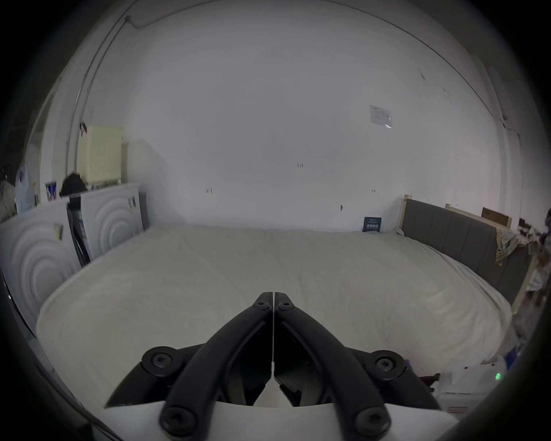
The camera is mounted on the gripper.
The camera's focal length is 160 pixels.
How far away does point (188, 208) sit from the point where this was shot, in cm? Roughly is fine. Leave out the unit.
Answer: 114
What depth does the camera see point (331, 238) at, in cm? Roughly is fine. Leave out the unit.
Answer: 99
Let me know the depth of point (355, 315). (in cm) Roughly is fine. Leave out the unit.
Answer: 39
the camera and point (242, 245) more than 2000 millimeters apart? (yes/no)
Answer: No.
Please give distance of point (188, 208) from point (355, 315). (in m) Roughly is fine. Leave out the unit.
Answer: 1.24
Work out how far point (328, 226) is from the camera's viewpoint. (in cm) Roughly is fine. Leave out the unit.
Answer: 119
